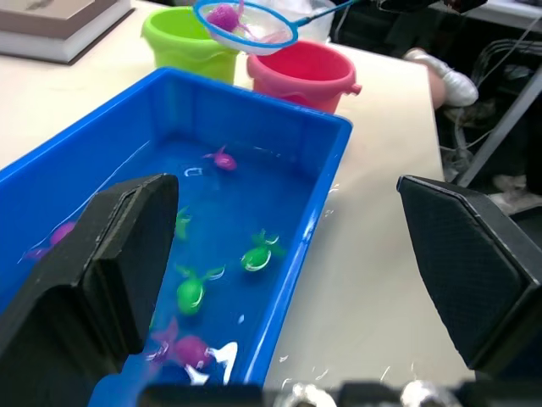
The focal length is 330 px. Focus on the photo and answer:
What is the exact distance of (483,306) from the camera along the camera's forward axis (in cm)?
6.3

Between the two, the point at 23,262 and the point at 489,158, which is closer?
the point at 23,262

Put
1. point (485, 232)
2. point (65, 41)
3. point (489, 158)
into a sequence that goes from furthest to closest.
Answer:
1. point (489, 158)
2. point (65, 41)
3. point (485, 232)

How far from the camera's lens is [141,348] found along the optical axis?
69 millimetres

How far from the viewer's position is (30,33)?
16.95 inches

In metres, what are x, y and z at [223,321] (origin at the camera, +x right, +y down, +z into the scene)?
(-0.028, 0.075, 0.208)

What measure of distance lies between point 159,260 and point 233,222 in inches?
7.80

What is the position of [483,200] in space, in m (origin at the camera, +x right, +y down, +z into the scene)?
(0.046, 0.000, 0.070)

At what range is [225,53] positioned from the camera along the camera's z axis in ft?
1.098

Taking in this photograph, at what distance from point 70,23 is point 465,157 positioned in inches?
53.24

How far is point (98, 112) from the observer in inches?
9.81

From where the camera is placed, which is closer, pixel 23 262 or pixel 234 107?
pixel 23 262

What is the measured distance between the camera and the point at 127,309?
0.062 metres

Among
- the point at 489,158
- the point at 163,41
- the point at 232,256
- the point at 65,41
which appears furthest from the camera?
the point at 489,158

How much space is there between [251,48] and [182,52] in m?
0.072

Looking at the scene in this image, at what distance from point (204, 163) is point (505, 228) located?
0.942 feet

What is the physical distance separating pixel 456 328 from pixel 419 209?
0.030 m

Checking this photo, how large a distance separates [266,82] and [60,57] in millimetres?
324

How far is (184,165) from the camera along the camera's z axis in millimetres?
321

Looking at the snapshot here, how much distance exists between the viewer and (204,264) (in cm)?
24.0

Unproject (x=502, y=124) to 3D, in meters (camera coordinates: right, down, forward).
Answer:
(0.849, -0.280, 1.177)

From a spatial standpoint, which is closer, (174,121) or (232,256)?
(232,256)

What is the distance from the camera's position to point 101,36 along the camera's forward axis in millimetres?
525
